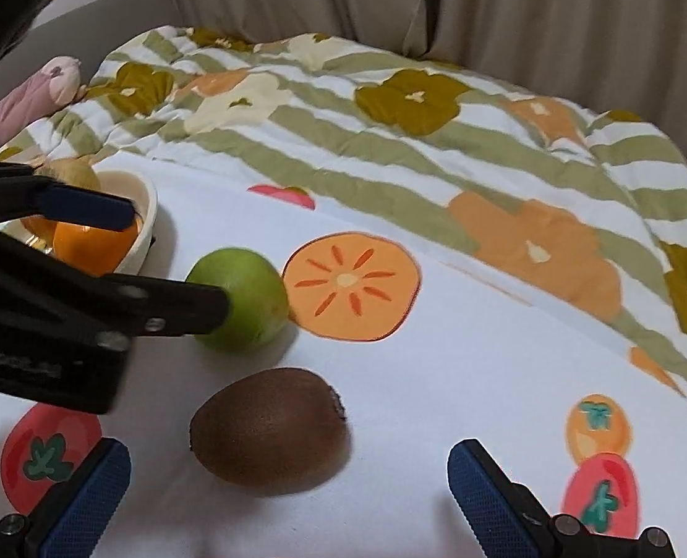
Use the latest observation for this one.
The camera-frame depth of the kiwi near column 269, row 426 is 0.134 m.
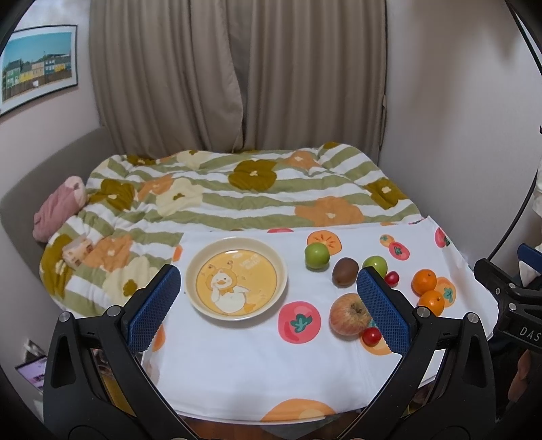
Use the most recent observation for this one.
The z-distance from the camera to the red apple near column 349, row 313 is 0.268 m.
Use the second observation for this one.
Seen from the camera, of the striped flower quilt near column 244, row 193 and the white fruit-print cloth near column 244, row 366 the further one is the striped flower quilt.
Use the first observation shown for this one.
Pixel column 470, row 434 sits 0.164 m from the camera.
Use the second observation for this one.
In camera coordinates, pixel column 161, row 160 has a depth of 1.377 m.
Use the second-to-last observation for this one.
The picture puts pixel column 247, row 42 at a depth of 1.289 m.
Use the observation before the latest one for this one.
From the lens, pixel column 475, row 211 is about 0.537 m away.
